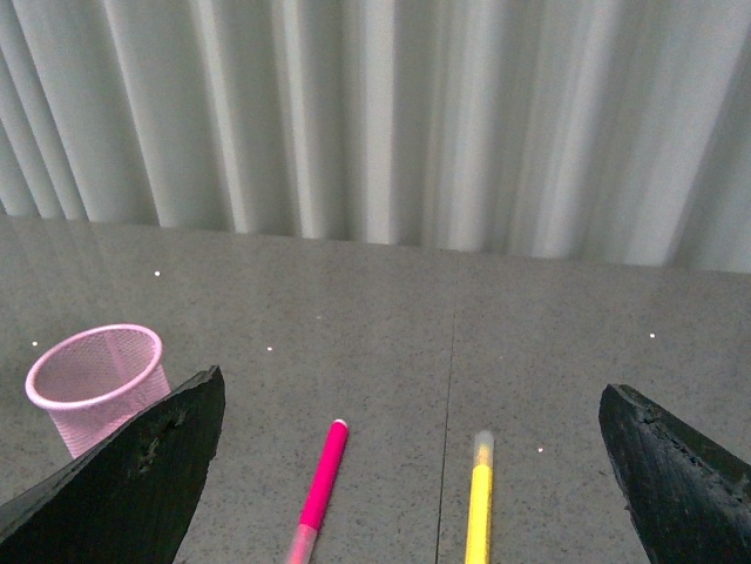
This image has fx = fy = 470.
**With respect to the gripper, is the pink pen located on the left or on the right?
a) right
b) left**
b

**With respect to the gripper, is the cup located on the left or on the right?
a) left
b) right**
a

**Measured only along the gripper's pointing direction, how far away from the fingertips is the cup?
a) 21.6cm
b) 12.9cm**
a

